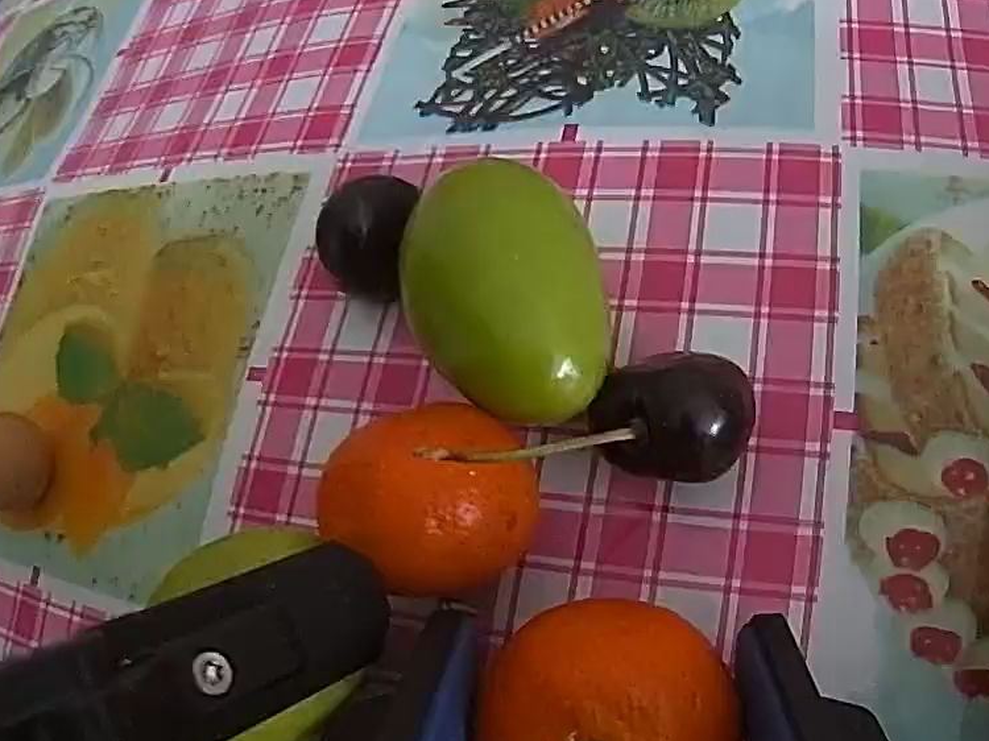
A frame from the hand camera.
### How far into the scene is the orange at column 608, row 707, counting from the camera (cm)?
10.4 cm

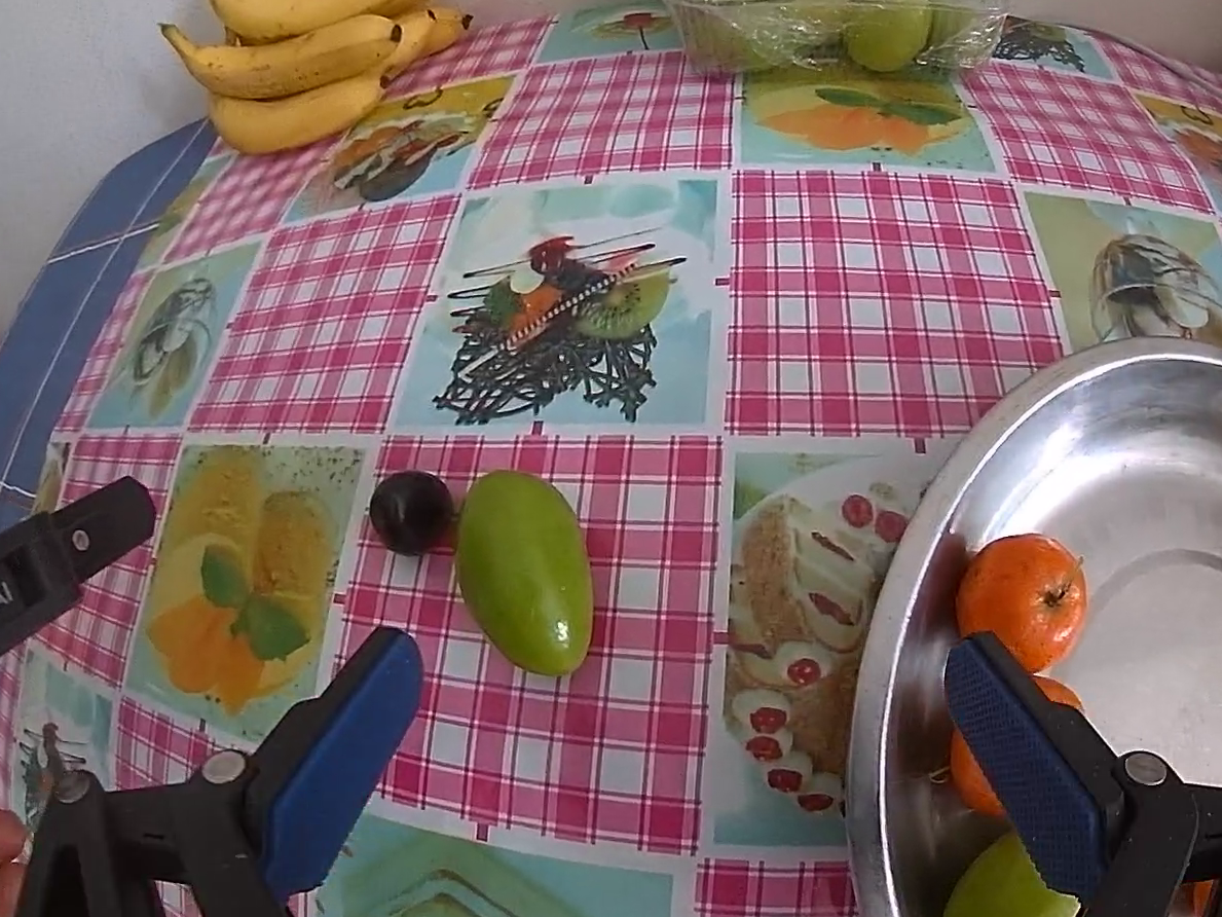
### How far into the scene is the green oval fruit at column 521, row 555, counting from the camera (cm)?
15.3 cm

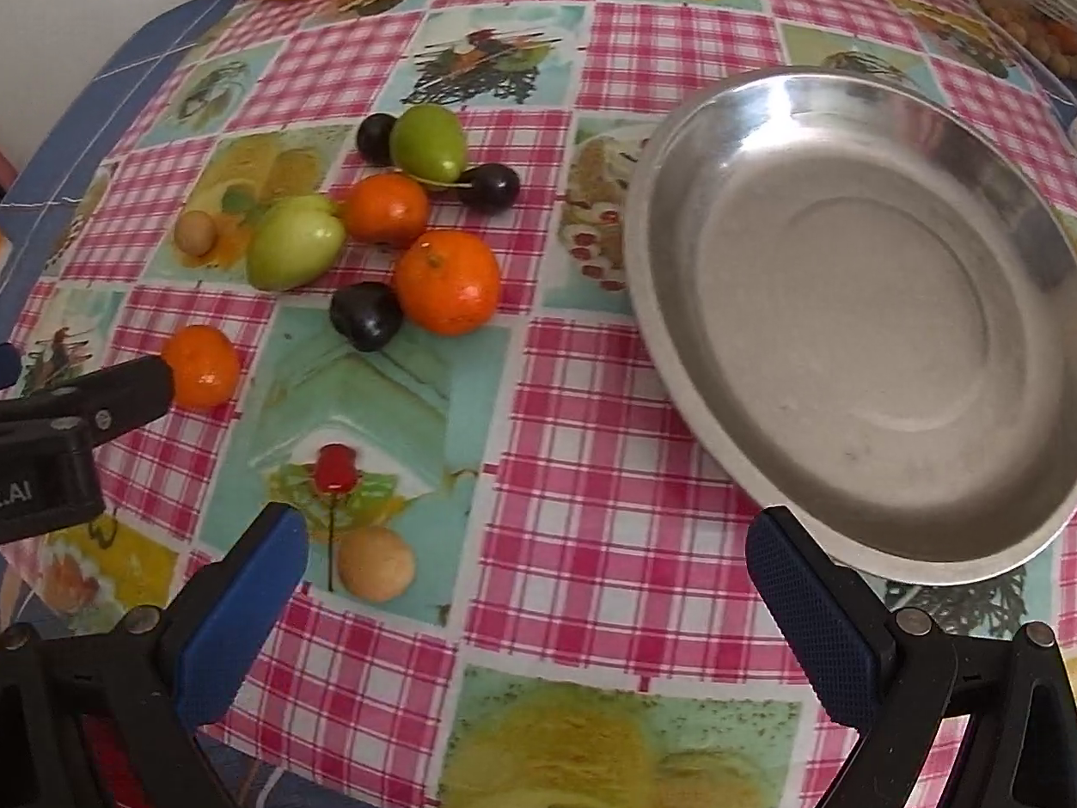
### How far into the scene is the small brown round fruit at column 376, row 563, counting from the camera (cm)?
15.4 cm

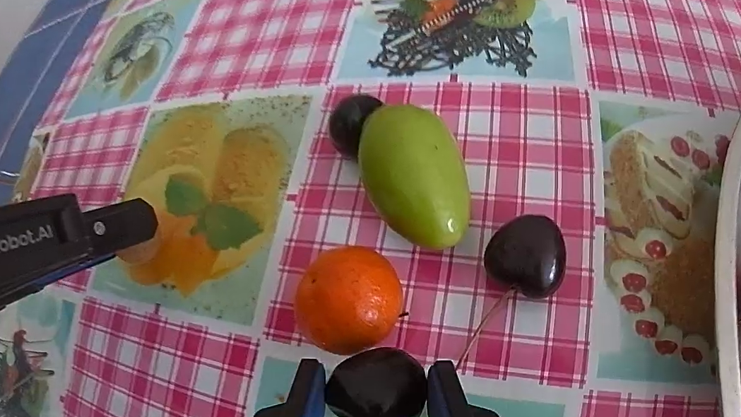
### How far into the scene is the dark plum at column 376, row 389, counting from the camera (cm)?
11.6 cm

